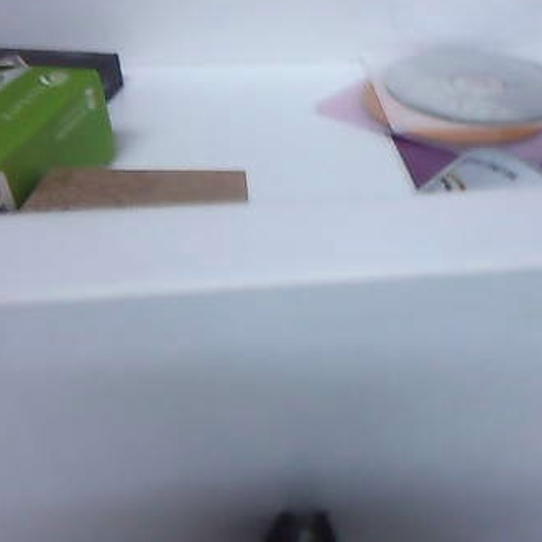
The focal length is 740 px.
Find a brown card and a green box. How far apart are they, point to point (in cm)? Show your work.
Brown card: pixel (133, 189), depth ~ 29.0 cm
Green box: pixel (2, 142), depth ~ 28.2 cm
Offset across the image ~ 5.0 cm
Depth offset = 29.0 - 28.2 = 0.8 cm
Straight-line distance = sqrt(offset across the image**2 + depth offset**2) = sqrt(5.0**2 + 0.8**2) = 5.1 cm
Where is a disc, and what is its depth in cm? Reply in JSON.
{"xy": [477, 91], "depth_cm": 47.5}
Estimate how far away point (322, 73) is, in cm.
50.2
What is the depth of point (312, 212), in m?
0.086
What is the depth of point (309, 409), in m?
0.088
